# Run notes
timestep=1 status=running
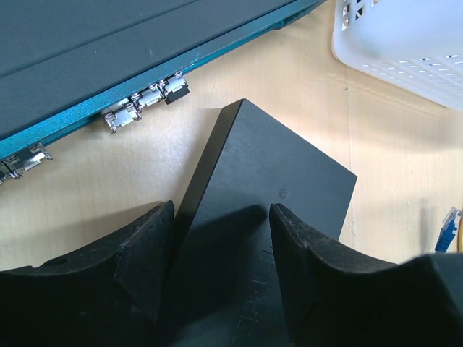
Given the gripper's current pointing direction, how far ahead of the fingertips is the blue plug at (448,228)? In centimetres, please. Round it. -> Roughly 4 cm ahead of the tips.
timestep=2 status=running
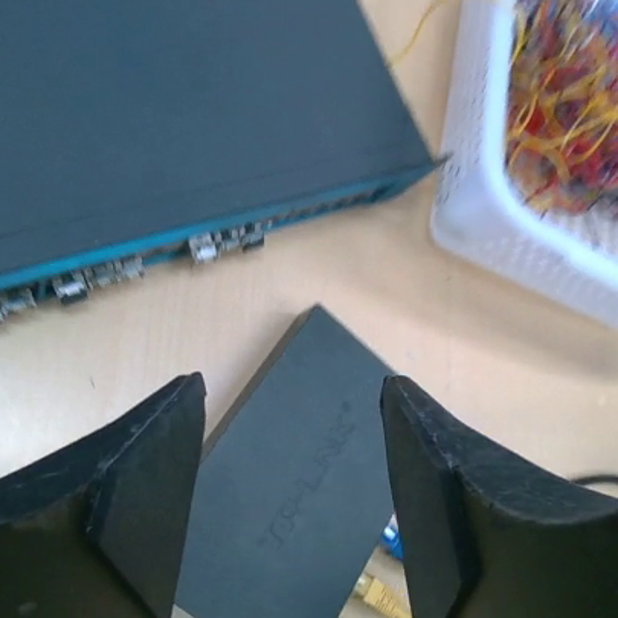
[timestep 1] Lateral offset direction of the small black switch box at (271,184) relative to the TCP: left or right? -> Right for the small black switch box at (271,184).
